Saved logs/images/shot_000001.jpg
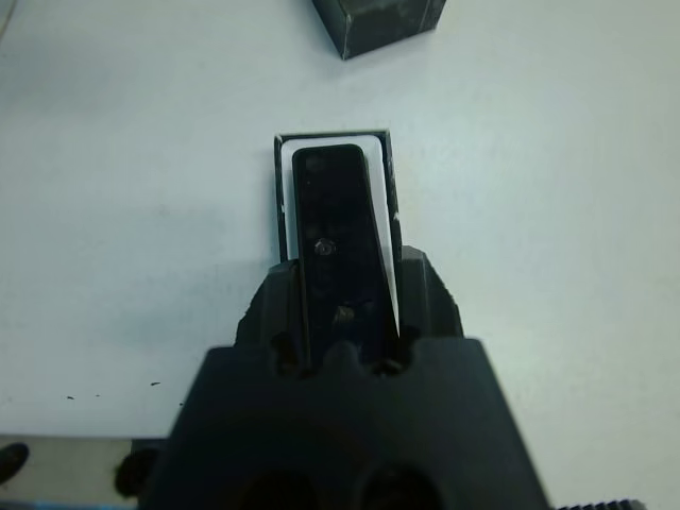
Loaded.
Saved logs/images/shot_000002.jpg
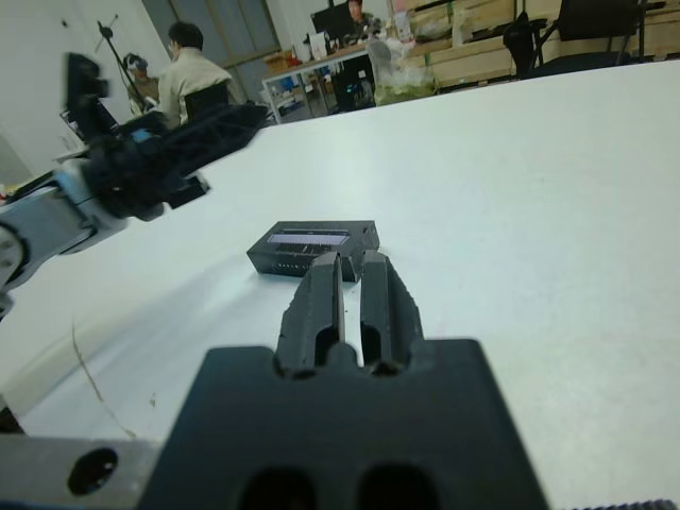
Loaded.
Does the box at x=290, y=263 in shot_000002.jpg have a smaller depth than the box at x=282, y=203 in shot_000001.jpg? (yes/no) No
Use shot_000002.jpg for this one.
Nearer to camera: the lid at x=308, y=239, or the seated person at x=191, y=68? The lid
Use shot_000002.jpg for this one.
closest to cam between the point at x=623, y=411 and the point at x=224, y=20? The point at x=623, y=411
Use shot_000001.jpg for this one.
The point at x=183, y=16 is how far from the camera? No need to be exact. ~6 inches
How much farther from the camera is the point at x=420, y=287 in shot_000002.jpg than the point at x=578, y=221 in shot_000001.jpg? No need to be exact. 3 inches
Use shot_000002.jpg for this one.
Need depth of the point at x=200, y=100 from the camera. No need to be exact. ~72 inches
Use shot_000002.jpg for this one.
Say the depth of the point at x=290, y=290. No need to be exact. ~11 inches
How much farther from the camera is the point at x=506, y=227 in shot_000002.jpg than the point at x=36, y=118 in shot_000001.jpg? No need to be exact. 4 inches
